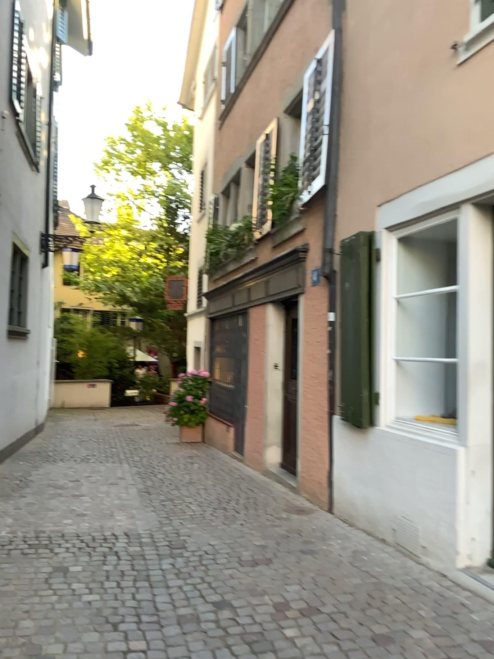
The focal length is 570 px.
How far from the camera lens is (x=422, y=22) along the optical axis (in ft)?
13.1

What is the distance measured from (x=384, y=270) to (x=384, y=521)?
6.09ft

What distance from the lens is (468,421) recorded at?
3477mm

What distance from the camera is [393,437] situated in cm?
414

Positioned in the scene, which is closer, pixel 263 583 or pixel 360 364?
pixel 263 583

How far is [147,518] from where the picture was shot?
4.73m

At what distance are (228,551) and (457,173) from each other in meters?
2.90

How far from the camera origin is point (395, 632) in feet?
9.15

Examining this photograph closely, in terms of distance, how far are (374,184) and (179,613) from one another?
328cm

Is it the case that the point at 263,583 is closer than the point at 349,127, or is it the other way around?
the point at 263,583

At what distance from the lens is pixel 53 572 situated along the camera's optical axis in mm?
3491

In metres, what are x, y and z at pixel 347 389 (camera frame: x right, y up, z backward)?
(0.82, -0.49, -4.72)

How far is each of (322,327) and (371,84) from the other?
2.01m

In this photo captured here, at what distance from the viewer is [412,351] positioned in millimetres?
4455

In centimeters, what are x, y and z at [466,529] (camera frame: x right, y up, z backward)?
(133, -121, -349)

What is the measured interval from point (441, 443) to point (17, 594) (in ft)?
8.72

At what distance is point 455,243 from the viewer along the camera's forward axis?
4195 mm

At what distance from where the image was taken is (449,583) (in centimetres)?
335

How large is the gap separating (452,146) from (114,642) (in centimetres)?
336

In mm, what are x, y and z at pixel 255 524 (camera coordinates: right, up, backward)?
(67, -1564, -4614)
